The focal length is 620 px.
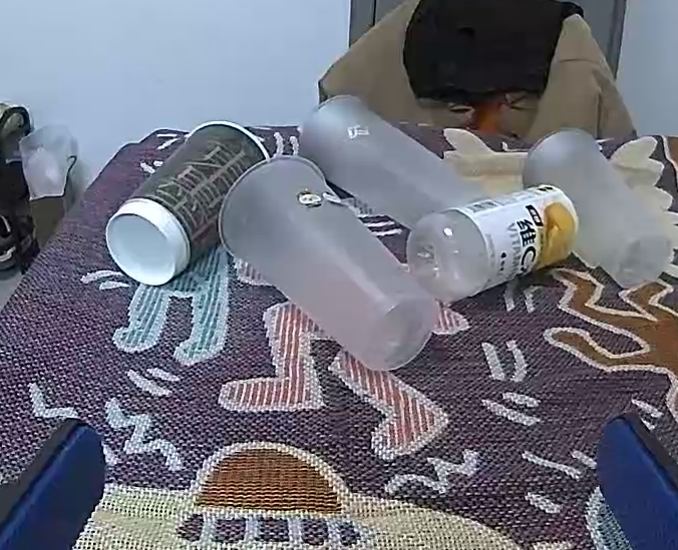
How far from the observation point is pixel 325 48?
177.6 cm

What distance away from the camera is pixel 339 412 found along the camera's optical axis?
329 millimetres

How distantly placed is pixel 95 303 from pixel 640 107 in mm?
1809

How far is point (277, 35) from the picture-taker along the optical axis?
5.720 feet

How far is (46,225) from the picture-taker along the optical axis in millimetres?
1775

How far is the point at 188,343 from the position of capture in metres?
0.378

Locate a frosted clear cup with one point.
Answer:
[324, 264]

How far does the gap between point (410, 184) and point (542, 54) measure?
0.676 m

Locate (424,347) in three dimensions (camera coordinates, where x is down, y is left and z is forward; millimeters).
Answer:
(46, -54, 387)

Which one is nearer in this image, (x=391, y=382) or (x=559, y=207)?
(x=391, y=382)

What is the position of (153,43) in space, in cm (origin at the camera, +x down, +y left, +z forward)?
(-69.7, 56.4, 171.9)

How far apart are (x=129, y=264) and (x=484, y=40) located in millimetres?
866

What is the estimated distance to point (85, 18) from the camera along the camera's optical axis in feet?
5.417

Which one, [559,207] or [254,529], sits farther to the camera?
[559,207]

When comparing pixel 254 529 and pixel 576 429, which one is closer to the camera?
pixel 254 529

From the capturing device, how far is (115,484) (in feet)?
0.904

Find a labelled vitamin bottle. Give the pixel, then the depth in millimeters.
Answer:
(499, 239), 408 millimeters

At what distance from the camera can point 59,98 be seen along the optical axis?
1770 millimetres

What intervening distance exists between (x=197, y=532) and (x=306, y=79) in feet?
5.653
